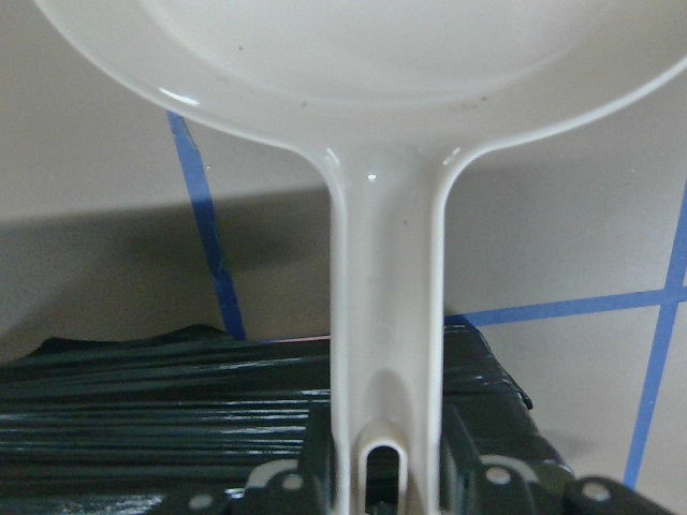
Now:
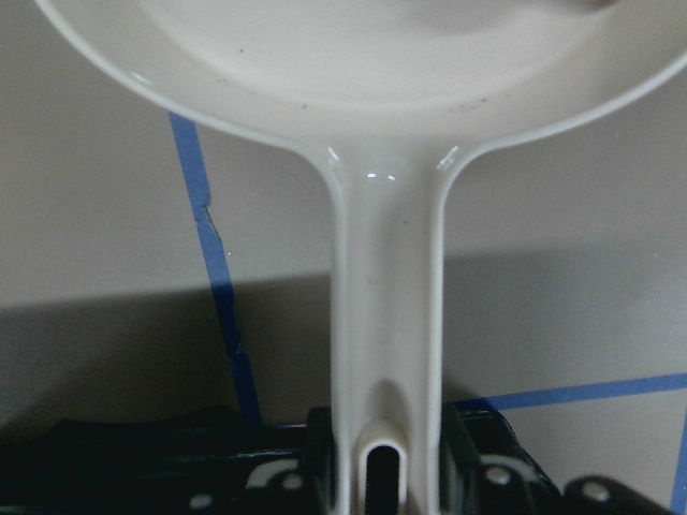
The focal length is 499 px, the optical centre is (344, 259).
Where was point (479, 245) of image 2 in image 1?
hidden
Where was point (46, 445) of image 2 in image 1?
[34, 361]
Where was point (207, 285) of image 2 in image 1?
[187, 200]
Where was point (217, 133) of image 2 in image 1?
hidden
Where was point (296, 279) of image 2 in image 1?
[277, 194]
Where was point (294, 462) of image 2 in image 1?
on the gripper
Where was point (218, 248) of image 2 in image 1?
[197, 161]
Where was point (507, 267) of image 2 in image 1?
[486, 182]
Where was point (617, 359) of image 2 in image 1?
[592, 276]
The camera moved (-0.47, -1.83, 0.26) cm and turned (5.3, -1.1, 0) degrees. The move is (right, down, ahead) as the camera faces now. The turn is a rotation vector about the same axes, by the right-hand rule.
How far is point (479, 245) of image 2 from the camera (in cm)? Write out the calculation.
Match in image 1: hidden, so can't triangulate
Depth ≈ 23.1 cm
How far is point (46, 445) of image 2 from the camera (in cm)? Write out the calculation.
Match in image 1: (34, 361)
Lens distortion: small
Corrected for the turn = (34, 361) rotated by (-5.3, 1.1, 0) degrees = (40, 409)
Parallax in y = 409 − 445 = -36 px
Pixels from centre = 409 − 259 = 150 px
Depth = (focal length × move down − pixels from centre × move ahead) ÷ parallax = (499 × (-1.83) − 150 × 0.26) ÷ (-36) = (-913.17 − 39) ÷ (-36) = -952.17 ÷ (-36) = 26.4 cm
